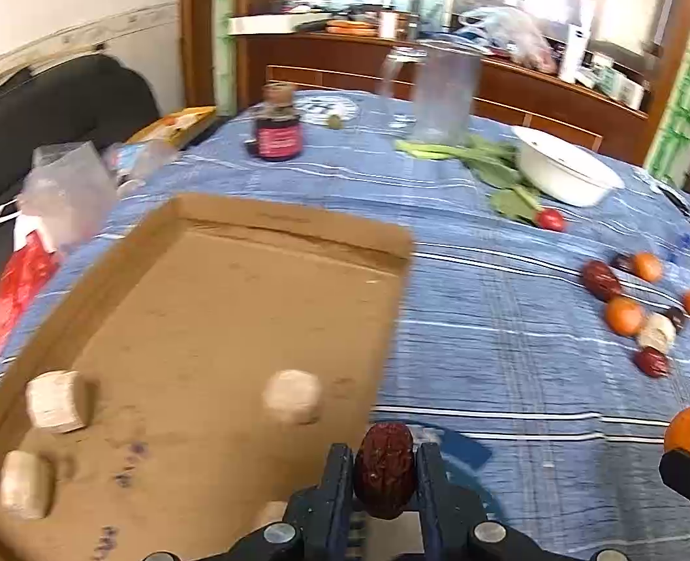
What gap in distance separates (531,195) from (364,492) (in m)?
0.414

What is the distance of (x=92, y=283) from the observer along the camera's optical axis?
24.3cm

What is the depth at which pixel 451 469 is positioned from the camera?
186 millimetres

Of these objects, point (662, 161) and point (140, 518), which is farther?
point (662, 161)

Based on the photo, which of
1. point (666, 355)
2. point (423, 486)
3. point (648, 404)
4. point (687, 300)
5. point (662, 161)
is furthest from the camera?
point (662, 161)

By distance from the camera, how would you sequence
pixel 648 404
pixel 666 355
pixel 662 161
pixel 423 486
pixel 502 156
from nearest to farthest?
pixel 423 486
pixel 648 404
pixel 666 355
pixel 502 156
pixel 662 161

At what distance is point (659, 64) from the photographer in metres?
0.702

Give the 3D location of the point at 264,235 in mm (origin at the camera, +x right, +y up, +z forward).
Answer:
(-65, 37, 318)

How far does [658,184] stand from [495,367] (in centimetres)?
61.7

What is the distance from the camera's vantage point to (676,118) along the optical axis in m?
0.814

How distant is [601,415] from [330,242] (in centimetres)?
22.9

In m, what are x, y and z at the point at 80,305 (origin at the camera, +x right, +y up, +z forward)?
(-0.182, -0.009, 0.233)

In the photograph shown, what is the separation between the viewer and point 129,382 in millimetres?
214

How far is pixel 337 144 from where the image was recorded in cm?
50.0

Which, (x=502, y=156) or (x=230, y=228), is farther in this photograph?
(x=502, y=156)

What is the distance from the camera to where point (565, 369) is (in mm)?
239

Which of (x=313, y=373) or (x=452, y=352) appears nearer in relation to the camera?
(x=313, y=373)

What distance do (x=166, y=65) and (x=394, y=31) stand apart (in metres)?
0.917

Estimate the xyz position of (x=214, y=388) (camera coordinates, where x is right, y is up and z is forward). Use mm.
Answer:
(-76, -59, 215)

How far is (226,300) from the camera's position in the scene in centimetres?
27.1

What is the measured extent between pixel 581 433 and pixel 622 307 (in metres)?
0.121

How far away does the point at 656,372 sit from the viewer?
229 millimetres

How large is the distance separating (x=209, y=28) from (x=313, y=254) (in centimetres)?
140.1
